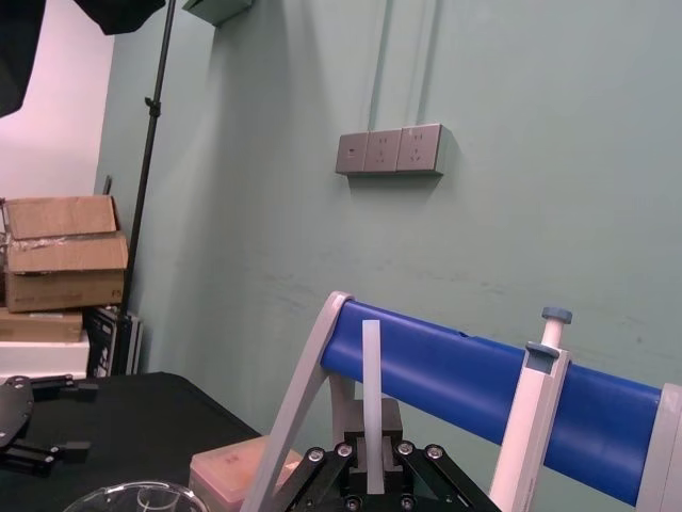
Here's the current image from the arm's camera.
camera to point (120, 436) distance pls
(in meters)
about 0.590 m
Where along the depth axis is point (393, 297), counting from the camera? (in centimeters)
about 85.2 cm
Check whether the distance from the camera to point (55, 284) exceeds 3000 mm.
no
